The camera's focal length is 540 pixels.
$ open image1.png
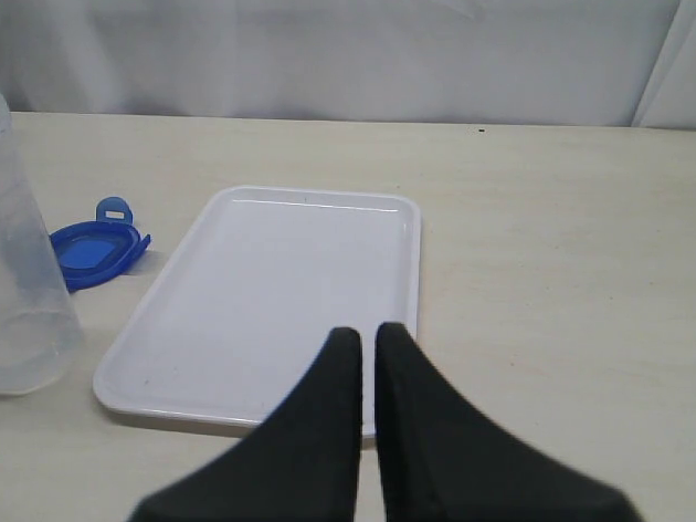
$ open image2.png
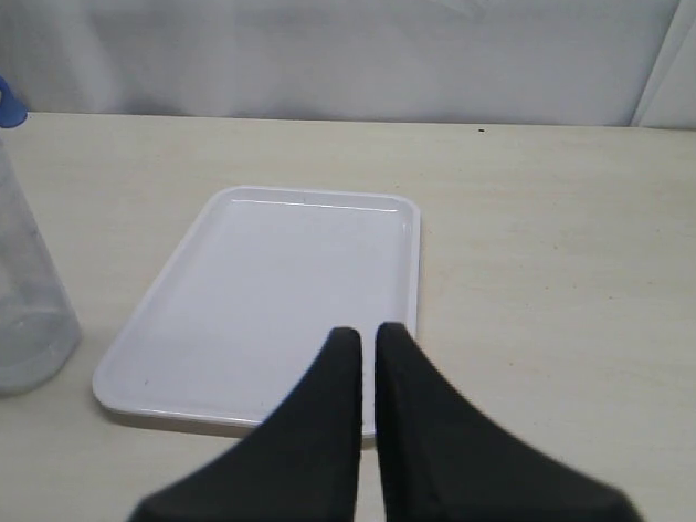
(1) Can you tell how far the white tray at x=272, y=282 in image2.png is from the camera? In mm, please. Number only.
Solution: 441
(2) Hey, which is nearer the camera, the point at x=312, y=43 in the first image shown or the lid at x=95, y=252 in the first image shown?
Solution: lid at x=95, y=252 in the first image shown
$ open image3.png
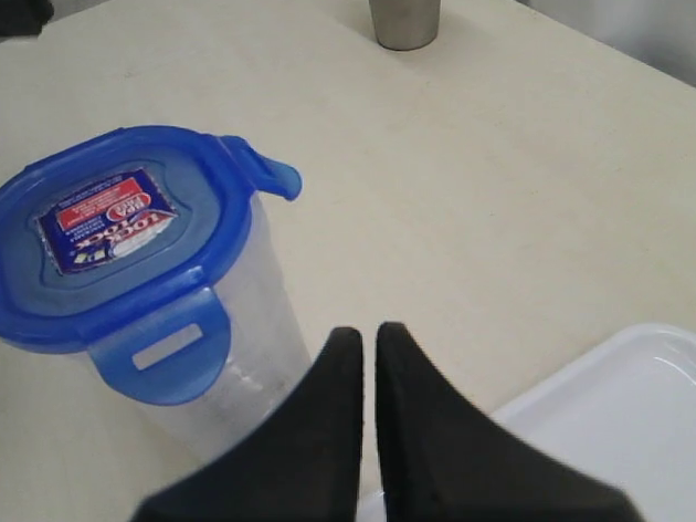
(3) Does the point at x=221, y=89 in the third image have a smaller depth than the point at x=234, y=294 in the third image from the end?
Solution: no
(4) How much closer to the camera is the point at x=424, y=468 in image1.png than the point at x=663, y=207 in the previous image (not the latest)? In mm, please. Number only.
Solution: 474
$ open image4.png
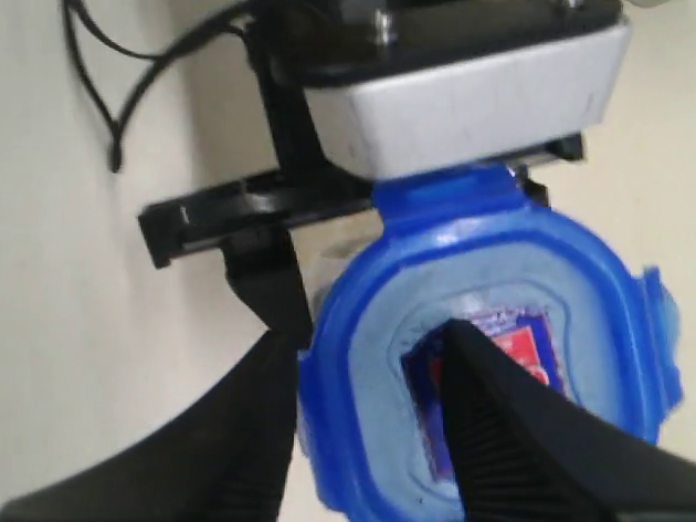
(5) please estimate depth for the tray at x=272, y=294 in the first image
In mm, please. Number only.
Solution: 430
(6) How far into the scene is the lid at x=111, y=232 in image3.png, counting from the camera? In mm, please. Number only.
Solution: 162
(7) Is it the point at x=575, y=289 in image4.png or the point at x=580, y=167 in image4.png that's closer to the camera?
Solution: point at x=575, y=289 in image4.png
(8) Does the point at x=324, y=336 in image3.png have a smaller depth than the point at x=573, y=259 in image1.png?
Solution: yes
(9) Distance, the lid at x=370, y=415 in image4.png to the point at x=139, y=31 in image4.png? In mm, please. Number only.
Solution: 241
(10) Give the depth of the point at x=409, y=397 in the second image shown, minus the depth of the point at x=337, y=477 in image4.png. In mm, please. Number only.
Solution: -40
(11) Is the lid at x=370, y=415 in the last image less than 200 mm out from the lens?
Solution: yes
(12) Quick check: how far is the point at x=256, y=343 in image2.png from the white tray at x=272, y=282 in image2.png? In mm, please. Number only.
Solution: 66
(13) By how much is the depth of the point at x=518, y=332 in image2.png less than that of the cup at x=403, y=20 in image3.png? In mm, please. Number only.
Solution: 110
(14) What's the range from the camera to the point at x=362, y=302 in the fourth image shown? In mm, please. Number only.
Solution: 122
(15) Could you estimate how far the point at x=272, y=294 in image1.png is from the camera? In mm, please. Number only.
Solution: 430
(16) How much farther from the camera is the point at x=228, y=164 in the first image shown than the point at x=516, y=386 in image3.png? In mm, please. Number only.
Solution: 299
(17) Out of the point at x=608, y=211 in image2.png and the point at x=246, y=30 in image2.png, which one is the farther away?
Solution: point at x=246, y=30 in image2.png
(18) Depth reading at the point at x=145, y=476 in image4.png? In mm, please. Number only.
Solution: 62
